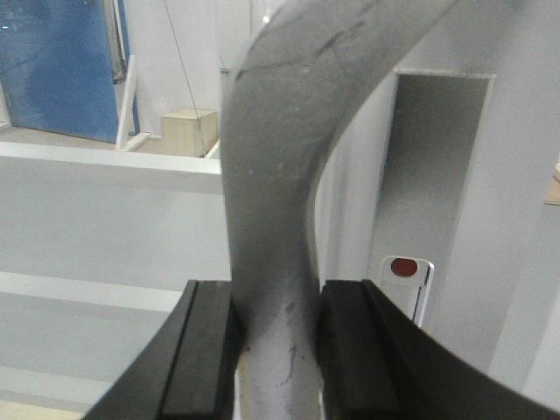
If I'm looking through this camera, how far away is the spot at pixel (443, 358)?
That's 2.9 inches.
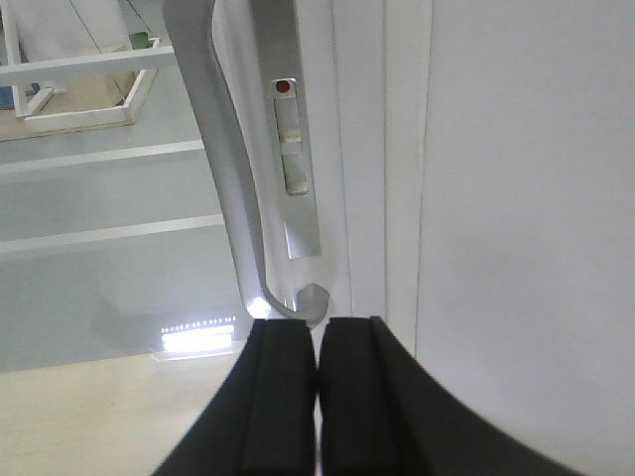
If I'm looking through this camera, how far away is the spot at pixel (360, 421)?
That's 3.2 inches.
